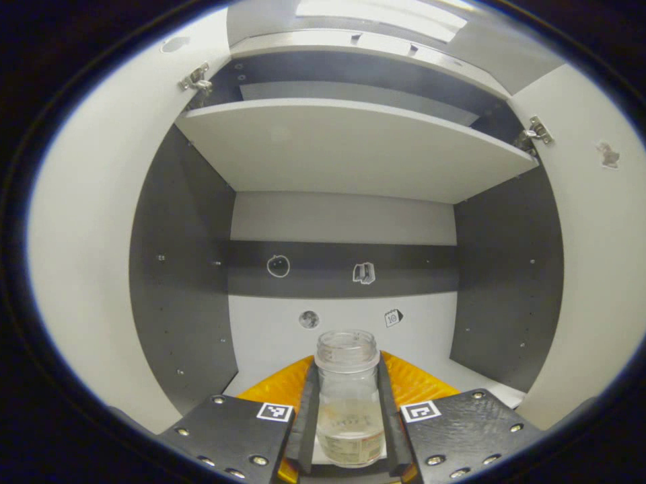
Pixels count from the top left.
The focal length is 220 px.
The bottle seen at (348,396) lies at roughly 93 millimeters from the camera.
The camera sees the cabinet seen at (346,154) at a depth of 297 millimeters.
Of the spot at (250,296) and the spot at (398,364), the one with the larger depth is the spot at (250,296).
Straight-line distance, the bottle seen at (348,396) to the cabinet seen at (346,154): 322 millimeters.
